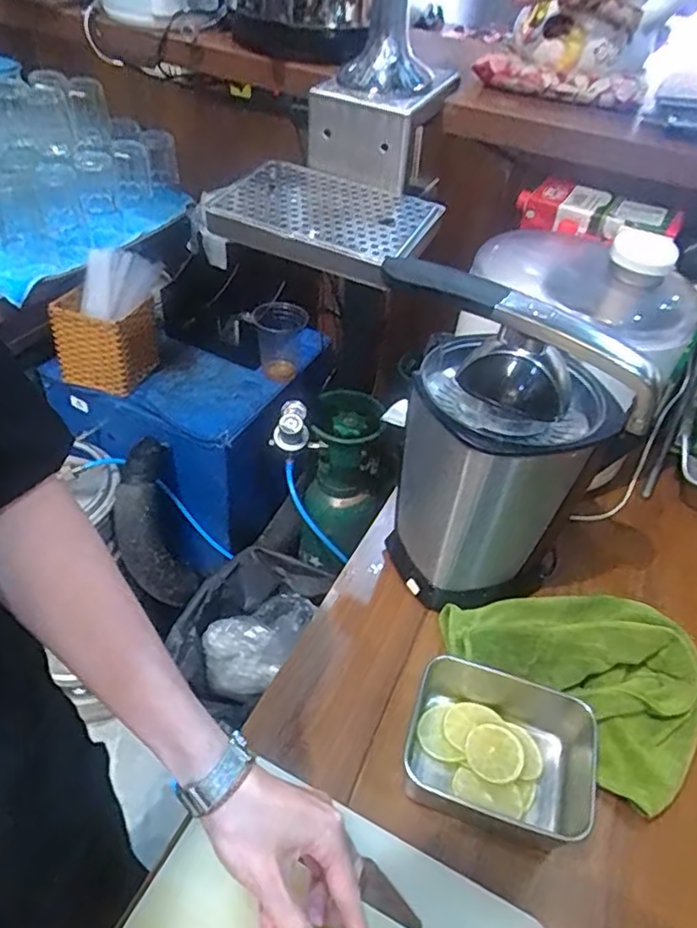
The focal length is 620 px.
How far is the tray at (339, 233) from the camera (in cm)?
71.6
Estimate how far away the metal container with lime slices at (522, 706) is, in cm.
48.4
